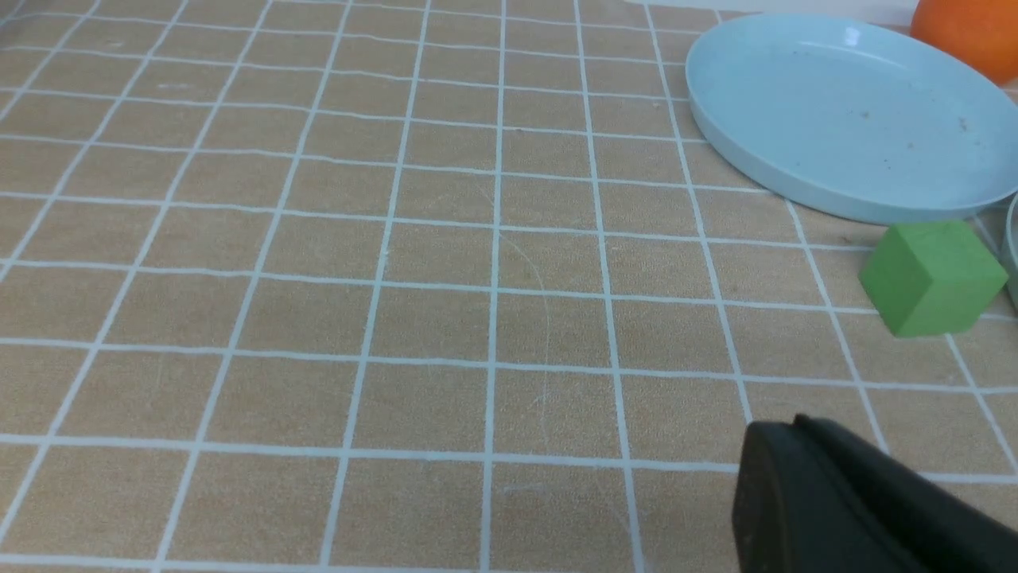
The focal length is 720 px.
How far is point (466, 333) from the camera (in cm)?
26.3
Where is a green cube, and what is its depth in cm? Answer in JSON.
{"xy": [931, 278], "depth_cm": 26.7}
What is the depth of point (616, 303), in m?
0.284
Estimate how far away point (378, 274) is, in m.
0.279
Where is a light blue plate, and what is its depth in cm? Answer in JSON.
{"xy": [850, 112], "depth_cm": 40.0}
